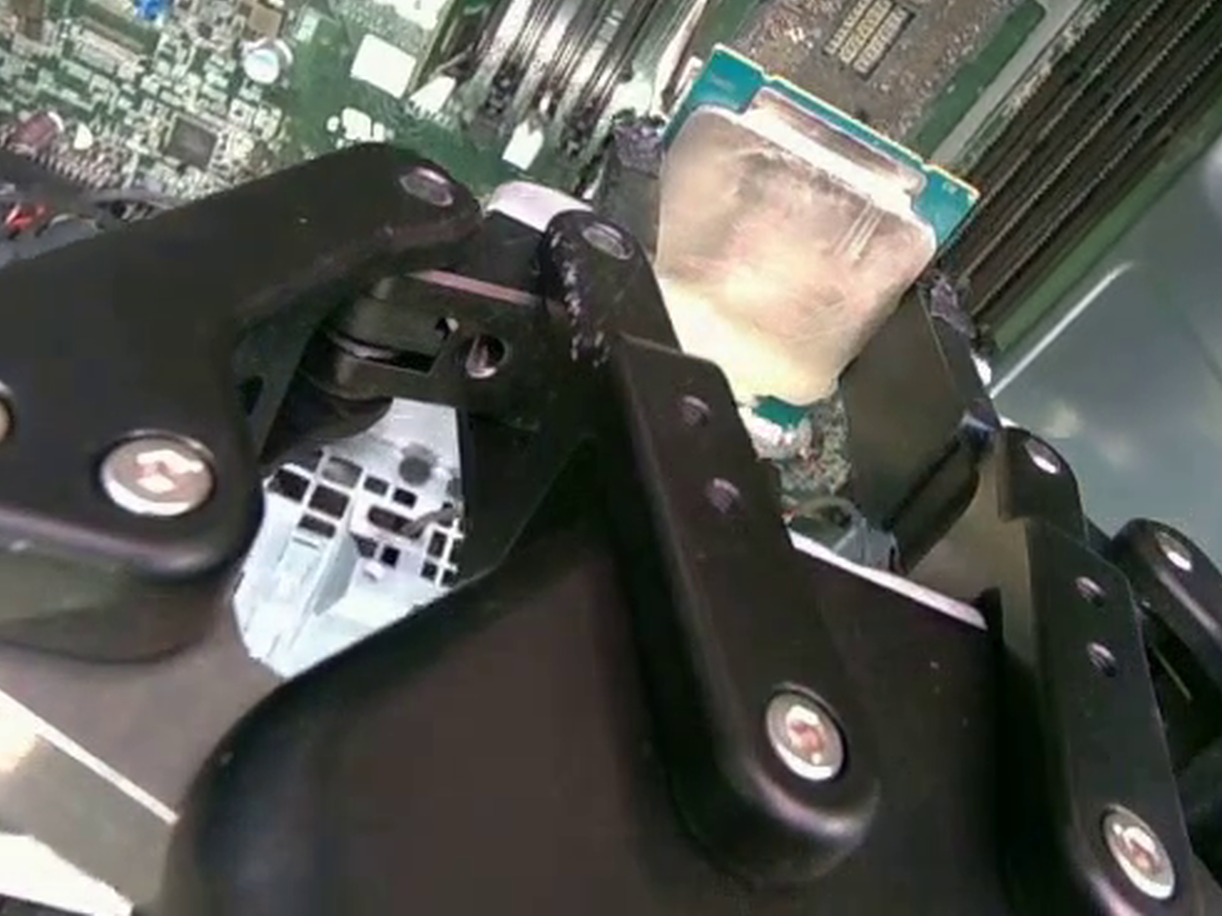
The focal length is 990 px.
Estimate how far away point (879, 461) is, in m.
0.138
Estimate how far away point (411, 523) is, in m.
0.318
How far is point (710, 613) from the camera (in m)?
0.067
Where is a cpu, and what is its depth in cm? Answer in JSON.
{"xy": [792, 250], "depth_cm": 14.5}
